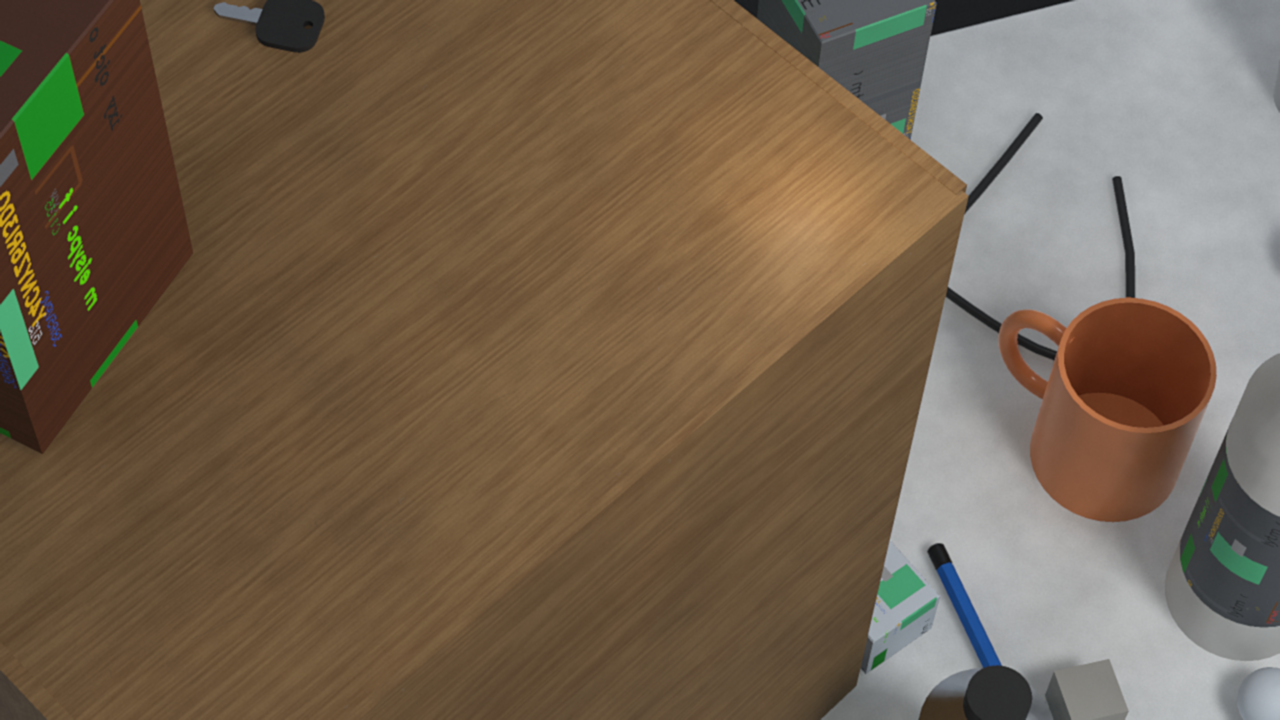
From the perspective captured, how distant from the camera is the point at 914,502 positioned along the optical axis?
4.627 feet

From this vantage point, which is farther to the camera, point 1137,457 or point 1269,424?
point 1137,457

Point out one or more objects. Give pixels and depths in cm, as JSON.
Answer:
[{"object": "key", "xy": [280, 22], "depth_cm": 101.3}]

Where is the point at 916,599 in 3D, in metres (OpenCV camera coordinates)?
(0.140, 0.121, 1.337)

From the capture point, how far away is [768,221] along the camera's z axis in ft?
3.20

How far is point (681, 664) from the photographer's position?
1.10 m

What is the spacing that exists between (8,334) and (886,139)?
13.27 inches

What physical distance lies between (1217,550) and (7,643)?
2.126 feet

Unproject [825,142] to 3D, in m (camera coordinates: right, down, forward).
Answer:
(0.070, -0.082, 0.994)

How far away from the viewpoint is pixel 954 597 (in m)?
1.37

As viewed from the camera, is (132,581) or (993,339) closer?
(132,581)

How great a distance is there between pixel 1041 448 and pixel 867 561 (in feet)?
0.73

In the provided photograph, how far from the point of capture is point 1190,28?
158.4 centimetres

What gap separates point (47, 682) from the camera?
34.28 inches

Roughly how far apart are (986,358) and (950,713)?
28.9 cm

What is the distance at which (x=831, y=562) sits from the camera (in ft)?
3.83

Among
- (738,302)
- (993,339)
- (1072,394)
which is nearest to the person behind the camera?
(738,302)

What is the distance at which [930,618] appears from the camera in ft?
4.45
